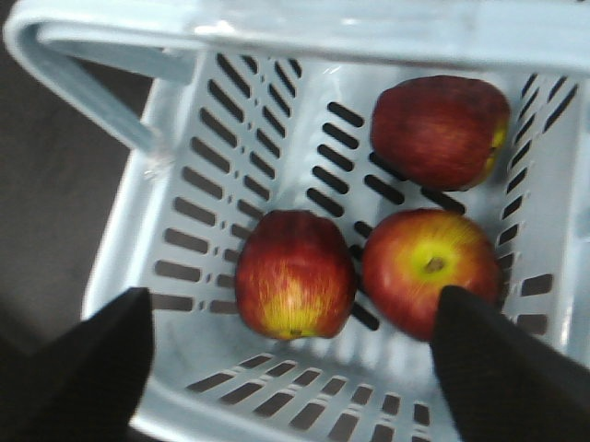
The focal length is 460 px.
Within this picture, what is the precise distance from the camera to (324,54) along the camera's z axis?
11.2 centimetres

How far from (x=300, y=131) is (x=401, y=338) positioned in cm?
16.5

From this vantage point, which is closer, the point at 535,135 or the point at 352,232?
the point at 535,135

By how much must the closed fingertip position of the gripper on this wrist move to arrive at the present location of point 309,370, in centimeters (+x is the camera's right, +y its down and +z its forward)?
(0.9, 7.2, 17.2)

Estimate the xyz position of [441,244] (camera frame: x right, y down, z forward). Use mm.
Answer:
(78, 19, 245)

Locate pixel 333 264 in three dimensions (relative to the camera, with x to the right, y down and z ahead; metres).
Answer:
(0.023, 0.033, 0.272)

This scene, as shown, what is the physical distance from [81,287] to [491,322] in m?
0.362

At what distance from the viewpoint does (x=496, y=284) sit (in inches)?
9.55

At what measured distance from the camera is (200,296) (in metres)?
0.256

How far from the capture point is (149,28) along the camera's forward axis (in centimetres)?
11.8

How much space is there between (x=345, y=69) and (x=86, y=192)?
249mm

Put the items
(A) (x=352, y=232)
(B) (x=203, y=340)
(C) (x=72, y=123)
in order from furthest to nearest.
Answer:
(C) (x=72, y=123) > (A) (x=352, y=232) > (B) (x=203, y=340)

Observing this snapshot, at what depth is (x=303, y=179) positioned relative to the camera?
1.125 ft

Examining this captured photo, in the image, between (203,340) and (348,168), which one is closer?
(203,340)

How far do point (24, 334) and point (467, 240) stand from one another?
353 mm

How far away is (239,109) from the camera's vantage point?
26.8 centimetres

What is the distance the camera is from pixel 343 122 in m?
0.349

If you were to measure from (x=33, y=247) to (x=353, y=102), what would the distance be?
0.991 feet

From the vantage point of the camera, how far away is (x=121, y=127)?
18.3cm

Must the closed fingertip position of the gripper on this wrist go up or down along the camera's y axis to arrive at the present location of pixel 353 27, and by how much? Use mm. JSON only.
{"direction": "up", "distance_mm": 74}

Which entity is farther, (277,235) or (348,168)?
(348,168)

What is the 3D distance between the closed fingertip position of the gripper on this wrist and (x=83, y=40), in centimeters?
9.7

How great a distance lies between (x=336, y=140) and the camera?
34.7 cm

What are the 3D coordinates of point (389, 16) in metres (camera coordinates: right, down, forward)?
(0.022, -0.046, 0.109)

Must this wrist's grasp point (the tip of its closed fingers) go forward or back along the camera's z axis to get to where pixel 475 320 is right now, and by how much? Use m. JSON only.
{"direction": "back", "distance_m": 0.022}

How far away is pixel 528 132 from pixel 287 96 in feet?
0.507

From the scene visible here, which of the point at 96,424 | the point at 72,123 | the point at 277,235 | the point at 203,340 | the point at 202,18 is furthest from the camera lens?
the point at 72,123
